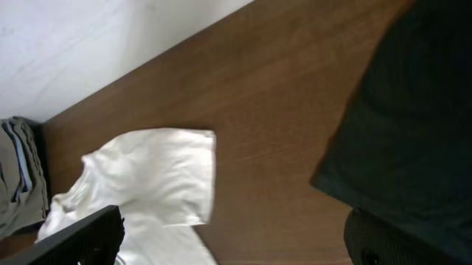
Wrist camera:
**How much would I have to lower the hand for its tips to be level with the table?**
9.8 inches

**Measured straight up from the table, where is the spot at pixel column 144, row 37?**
2.0 inches

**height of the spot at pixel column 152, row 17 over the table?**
3.0 inches

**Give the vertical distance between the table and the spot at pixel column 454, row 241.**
0.0 inches

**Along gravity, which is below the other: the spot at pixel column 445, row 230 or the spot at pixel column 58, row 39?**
The spot at pixel column 445, row 230

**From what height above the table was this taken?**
13.3 inches

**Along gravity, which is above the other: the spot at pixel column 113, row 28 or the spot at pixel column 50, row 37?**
The spot at pixel column 50, row 37

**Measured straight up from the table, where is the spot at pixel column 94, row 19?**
5.1 inches

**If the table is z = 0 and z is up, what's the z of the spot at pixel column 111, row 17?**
4.6 inches

